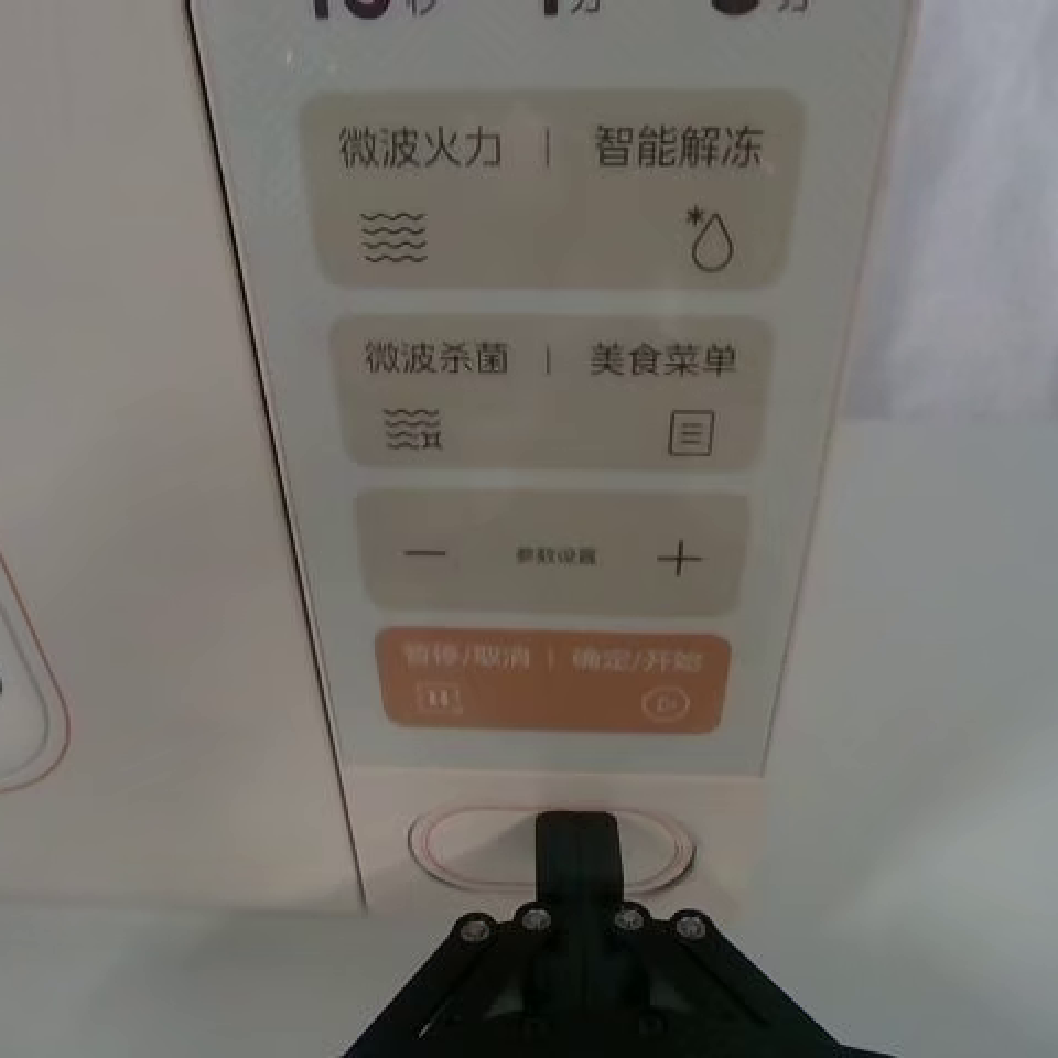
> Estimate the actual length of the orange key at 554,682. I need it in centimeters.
6
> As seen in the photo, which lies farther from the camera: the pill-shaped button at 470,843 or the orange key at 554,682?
pill-shaped button
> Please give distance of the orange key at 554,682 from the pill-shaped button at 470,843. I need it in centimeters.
5
